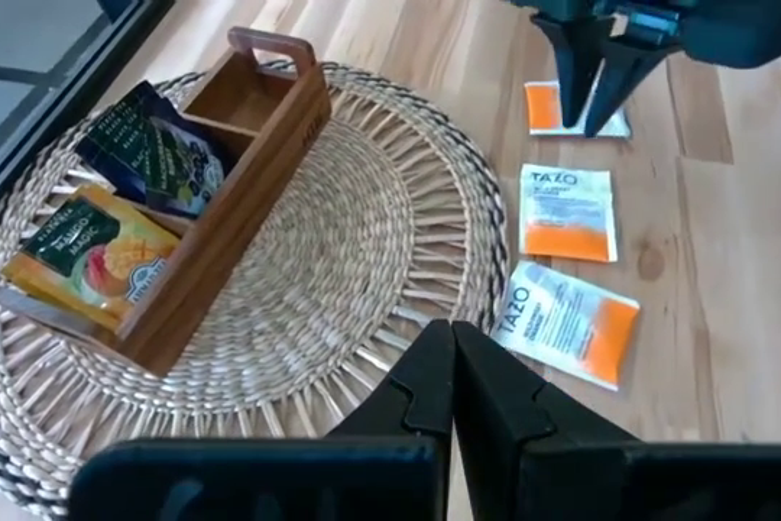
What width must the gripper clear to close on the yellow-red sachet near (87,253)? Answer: The breadth of the yellow-red sachet near (87,253) is about 6.4 cm.
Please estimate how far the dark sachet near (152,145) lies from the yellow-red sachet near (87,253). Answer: The dark sachet near (152,145) and the yellow-red sachet near (87,253) sit about 7.2 cm from each other.
